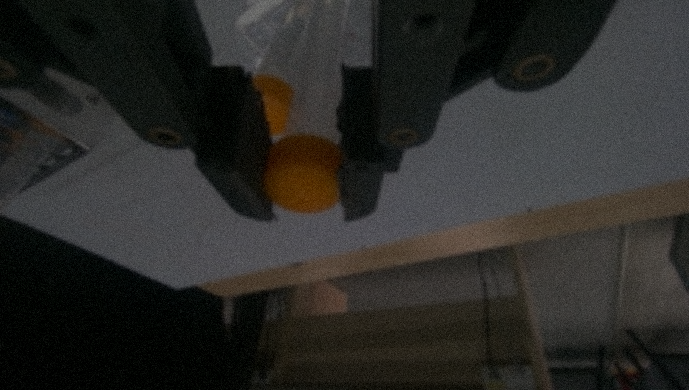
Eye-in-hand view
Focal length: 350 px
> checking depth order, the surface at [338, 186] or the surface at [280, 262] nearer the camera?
the surface at [338, 186]
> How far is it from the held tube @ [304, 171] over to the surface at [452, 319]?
1544 mm
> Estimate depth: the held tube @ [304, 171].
92 mm
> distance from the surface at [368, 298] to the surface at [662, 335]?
2318 mm
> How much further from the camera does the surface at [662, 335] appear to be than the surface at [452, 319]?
1227 mm
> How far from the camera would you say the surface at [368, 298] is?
2451 mm
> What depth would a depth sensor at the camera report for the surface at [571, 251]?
1786 mm
